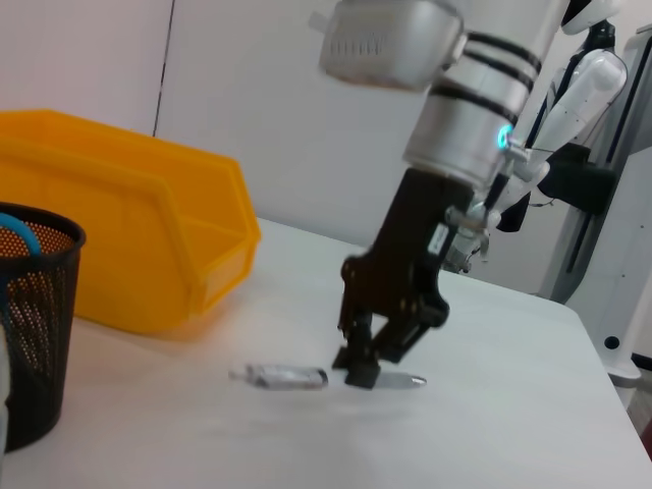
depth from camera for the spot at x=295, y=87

31.9 inches.

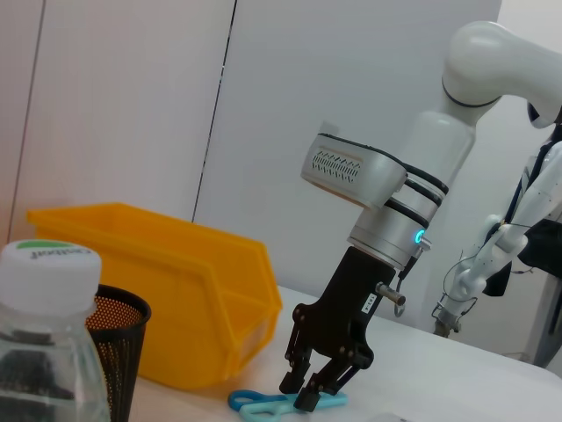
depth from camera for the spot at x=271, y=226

34.7 inches.

